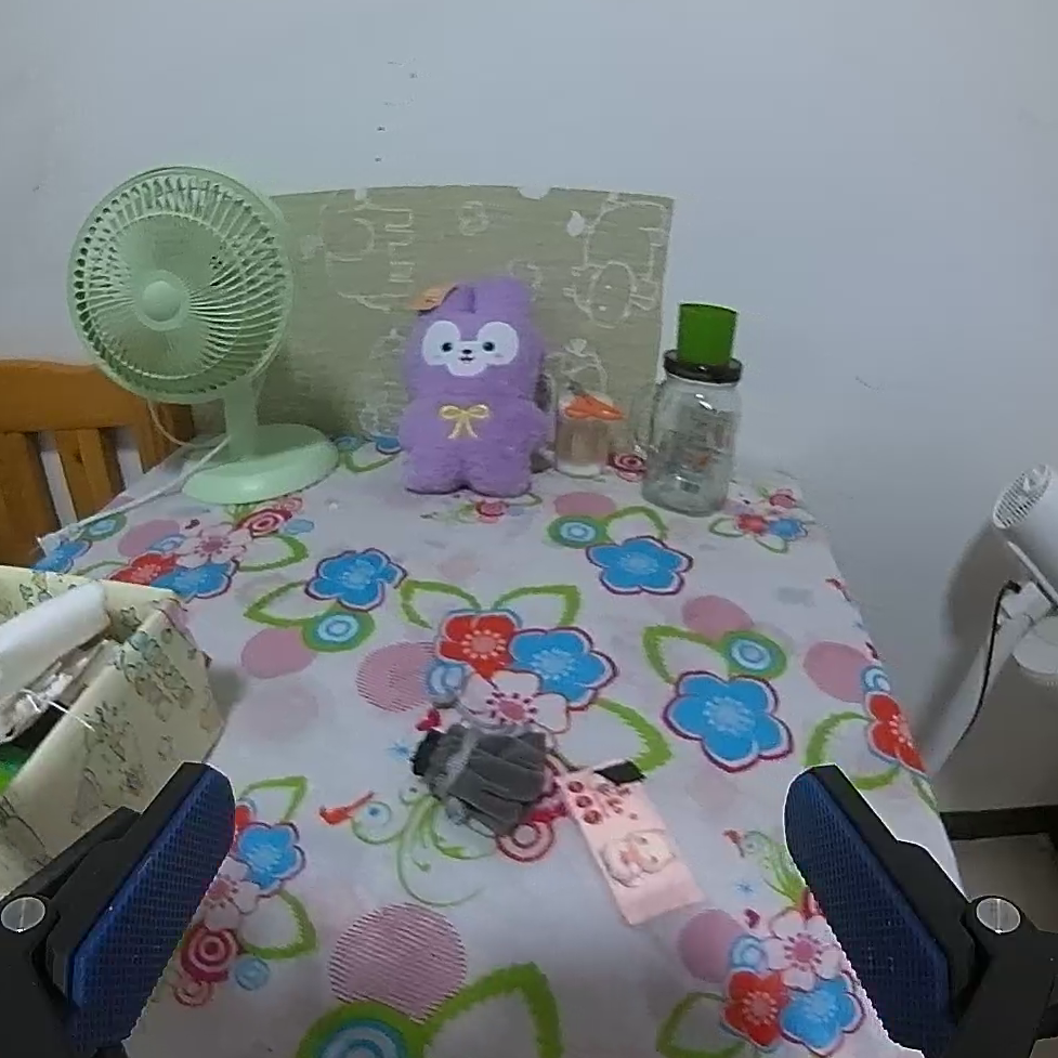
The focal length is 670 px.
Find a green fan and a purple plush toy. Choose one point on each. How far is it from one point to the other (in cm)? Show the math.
Green fan: pixel (179, 265), depth ≈ 44.3 cm
Purple plush toy: pixel (473, 422), depth ≈ 58.7 cm
Offset in the image plane ≈ 25.7 cm
Depth offset = 58.7 − 44.3 = 14.4 cm
Straight-line distance = √(offset in the image plane² + depth offset²) = √(25.7² + 14.4²) = 29.5 cm
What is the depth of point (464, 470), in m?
0.60
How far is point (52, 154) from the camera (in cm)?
56.8
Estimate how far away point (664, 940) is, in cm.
25.8
